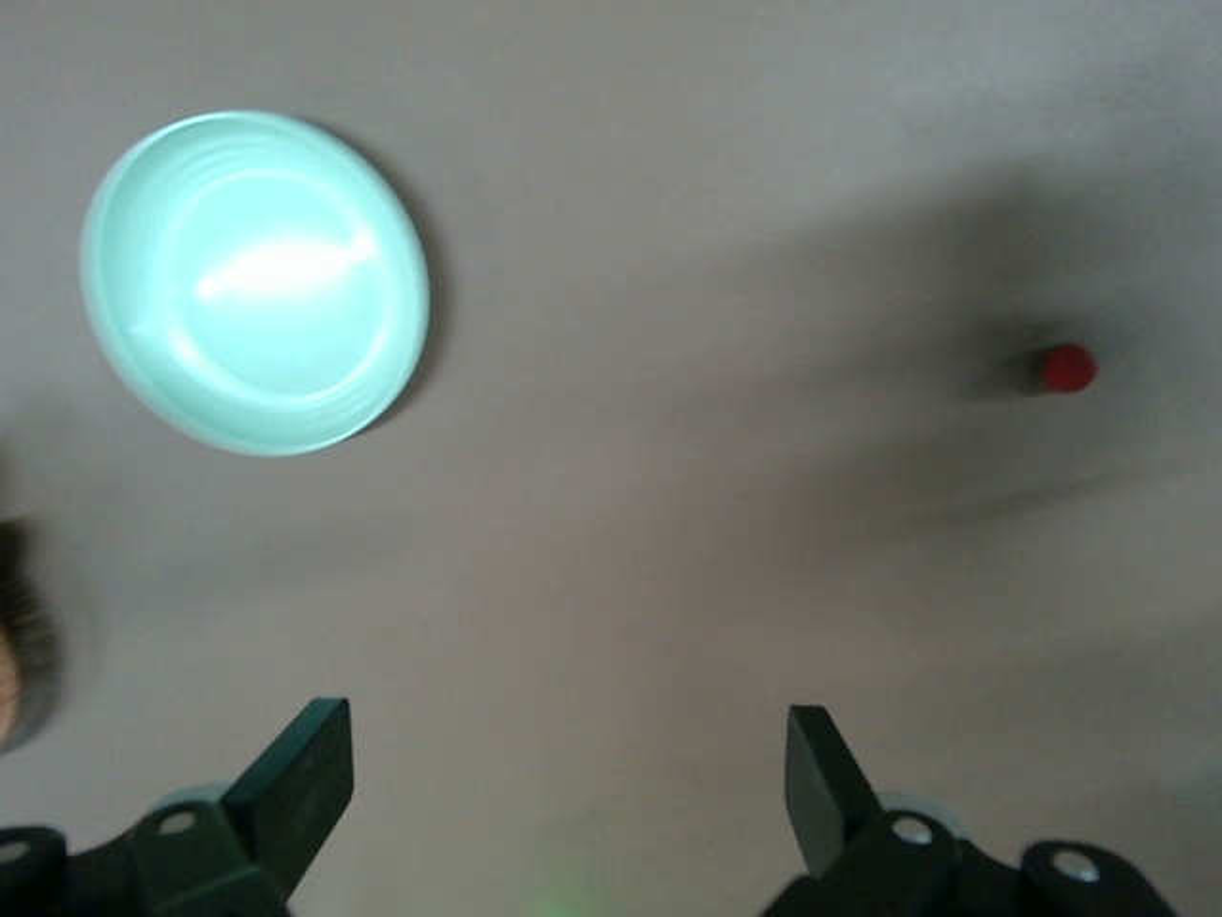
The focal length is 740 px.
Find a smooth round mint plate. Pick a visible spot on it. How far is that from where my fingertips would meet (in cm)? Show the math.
Where the fingertips would meet: pixel (570, 746), depth ≈ 16.4 cm
Smooth round mint plate: pixel (256, 277), depth ≈ 45.4 cm
Forward = object depth - fingertip depth = 45.4 - 16.4 = 29.0 cm
Right of the fingertips ≈ -21.2 cm
Down from the fingertips ≈ -17.9 cm
Straight-line distance = √(forward² + right² + down²) = √(29.0² + (-21.2)² + (-17.9)²) = 40.1 cm
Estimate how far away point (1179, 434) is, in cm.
50.2
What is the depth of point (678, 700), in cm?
55.6
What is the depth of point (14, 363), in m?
0.473
